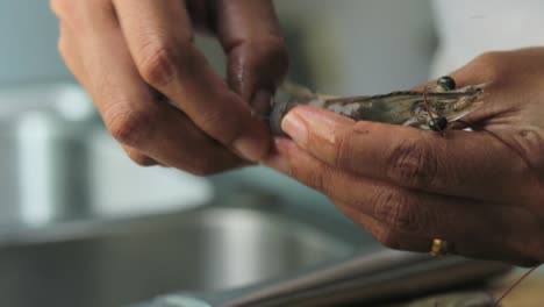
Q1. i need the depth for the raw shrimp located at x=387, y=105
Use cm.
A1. Roughly 38.8 centimeters from the viewpoint.

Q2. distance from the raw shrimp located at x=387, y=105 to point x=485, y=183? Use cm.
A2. Just about 4.5 centimeters.

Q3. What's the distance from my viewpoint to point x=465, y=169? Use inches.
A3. Around 14.9 inches.

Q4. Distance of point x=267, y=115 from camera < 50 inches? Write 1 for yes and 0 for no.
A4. 1

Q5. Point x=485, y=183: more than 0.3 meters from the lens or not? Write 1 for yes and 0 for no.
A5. 1

